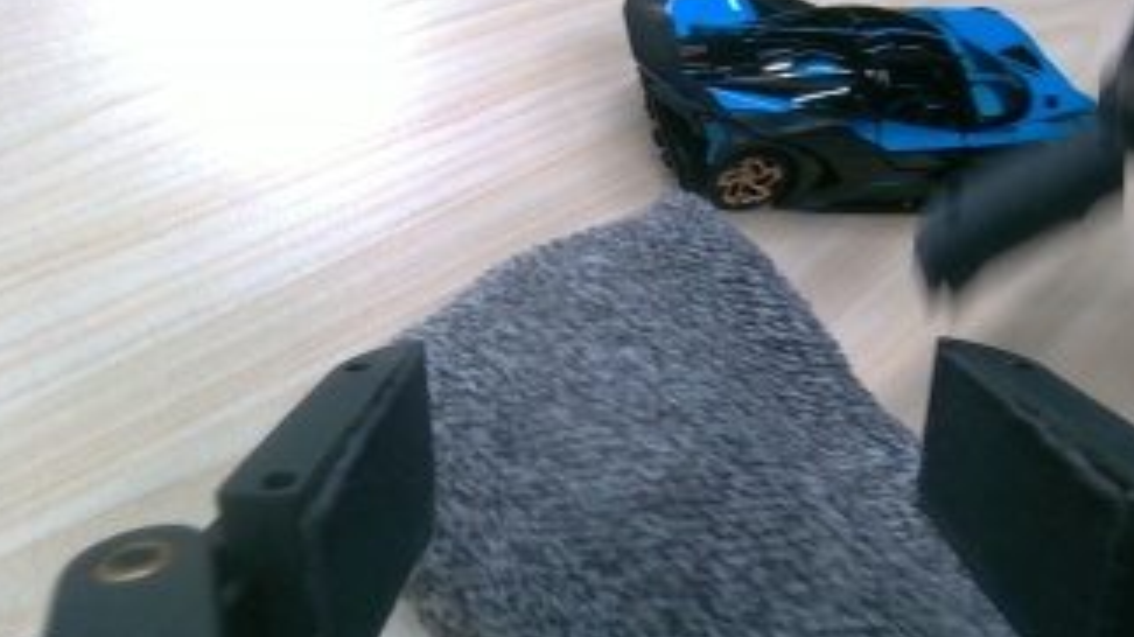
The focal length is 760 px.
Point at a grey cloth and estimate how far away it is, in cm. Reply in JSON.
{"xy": [694, 596], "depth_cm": 12.5}
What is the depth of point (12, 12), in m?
0.21
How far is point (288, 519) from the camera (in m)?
0.06
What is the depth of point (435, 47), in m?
0.23
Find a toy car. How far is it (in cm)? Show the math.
Pixel: (820, 106)
Edge pixels: (833, 208), (868, 8)
Apparent span = √((868 − 833)² + (208 − 8)²) = 203 px
Physical span ≈ 5.7 cm
Distance from the camera = focal length × physical span ÷ apparent span = 760 × 5.7 ÷ 203 = 21.3 cm
